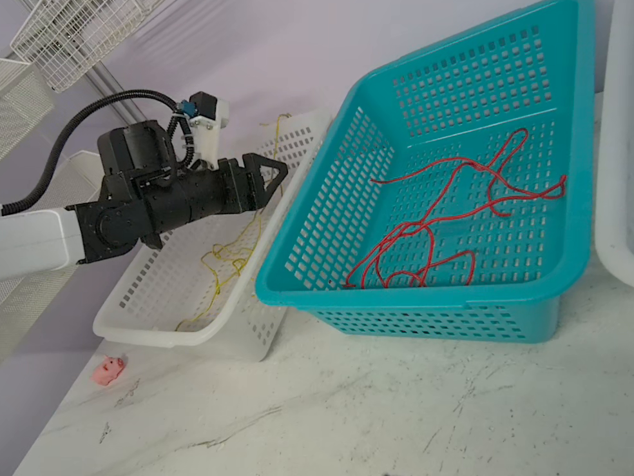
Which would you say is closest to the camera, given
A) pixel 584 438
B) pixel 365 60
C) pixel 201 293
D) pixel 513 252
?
pixel 584 438

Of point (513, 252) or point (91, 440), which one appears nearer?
point (513, 252)

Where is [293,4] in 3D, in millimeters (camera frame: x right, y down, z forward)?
(-34, -287, 584)

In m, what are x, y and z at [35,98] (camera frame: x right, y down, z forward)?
(-0.402, -0.186, 0.592)

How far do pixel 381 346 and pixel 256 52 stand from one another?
45.5 cm

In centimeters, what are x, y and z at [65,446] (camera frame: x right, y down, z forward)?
(-36.0, 27.8, 58.0)

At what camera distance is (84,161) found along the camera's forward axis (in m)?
0.711

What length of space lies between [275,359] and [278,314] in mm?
48

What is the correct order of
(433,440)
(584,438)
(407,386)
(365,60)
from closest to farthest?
1. (584,438)
2. (433,440)
3. (407,386)
4. (365,60)

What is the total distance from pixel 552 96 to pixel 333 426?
0.400 meters

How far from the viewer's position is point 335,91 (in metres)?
0.654

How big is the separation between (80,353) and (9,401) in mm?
127

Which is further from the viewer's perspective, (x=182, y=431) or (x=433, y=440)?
(x=182, y=431)

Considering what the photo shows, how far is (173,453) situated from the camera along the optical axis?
465mm

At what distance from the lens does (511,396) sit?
0.331m

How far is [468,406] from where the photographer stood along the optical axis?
34.2cm

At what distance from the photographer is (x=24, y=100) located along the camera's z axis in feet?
1.893

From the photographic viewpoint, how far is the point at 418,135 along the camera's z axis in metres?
0.594

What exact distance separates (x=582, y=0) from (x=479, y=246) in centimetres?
23.1

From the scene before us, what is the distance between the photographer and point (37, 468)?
58.0cm

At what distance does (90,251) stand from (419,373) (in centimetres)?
33.4

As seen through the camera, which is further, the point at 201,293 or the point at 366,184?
the point at 201,293

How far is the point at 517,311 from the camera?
0.299m
